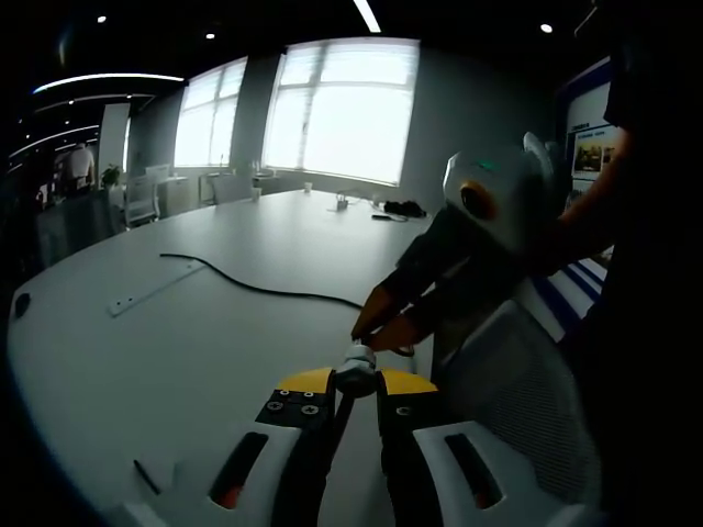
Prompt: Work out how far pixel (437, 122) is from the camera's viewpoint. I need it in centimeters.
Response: Close to 188.3 centimeters.

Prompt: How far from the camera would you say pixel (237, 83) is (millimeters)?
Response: It's 2468 millimeters away.

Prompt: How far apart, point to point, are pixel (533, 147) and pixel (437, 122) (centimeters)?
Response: The distance is about 235.0 centimeters.

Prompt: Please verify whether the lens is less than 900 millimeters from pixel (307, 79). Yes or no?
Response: No

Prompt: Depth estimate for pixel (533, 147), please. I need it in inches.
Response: 3.9 inches.

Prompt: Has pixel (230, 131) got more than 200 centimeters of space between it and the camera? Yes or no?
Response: Yes

